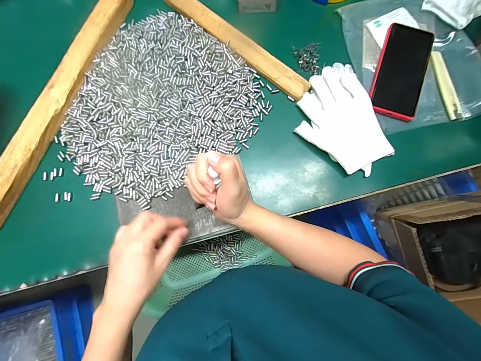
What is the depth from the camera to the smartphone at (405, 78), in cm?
36.7
